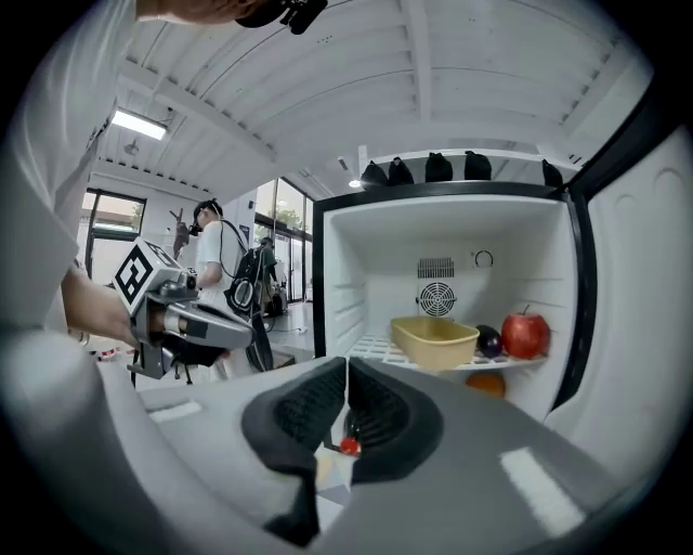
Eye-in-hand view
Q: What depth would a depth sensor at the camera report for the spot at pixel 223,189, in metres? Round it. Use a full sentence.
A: The distance from the camera to the spot at pixel 223,189 is 2.2 metres.
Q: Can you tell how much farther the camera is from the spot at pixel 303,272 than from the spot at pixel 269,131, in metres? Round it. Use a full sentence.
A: From the viewpoint, the spot at pixel 303,272 is farther than the spot at pixel 269,131 by approximately 4.7 metres.
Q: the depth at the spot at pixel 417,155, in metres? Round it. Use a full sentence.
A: Along the camera's viewing axis, the spot at pixel 417,155 is 0.8 metres out.
